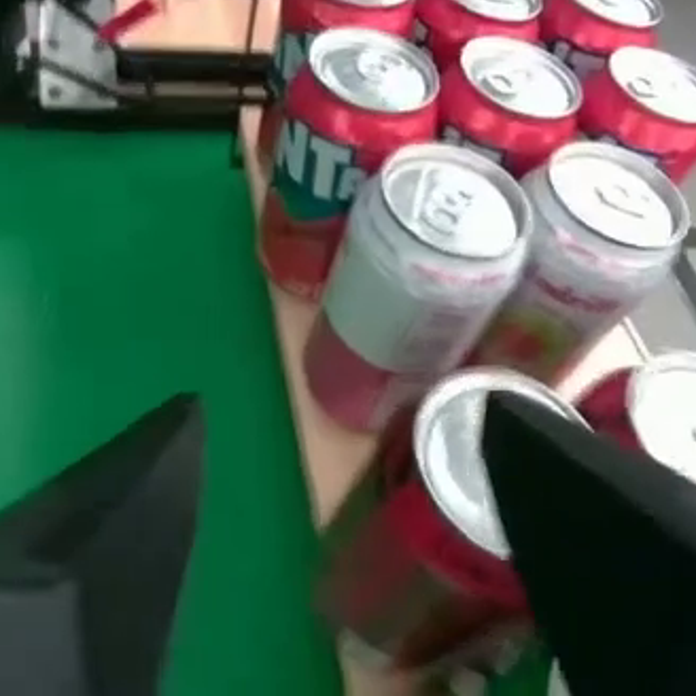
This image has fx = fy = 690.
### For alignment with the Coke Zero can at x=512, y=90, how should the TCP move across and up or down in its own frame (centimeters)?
The alignment correction needed for the Coke Zero can at x=512, y=90 in the gripper's frame is 8.0 centimeters right and 4.0 centimeters up.

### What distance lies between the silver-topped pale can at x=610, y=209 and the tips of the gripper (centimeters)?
From the fingertips, the distance to the silver-topped pale can at x=610, y=209 comes to 18.6 centimeters.

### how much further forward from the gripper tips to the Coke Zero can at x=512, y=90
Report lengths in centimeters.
The Coke Zero can at x=512, y=90 lies ahead of the gripper tips, along the gripper axis, by 20.4 centimeters.

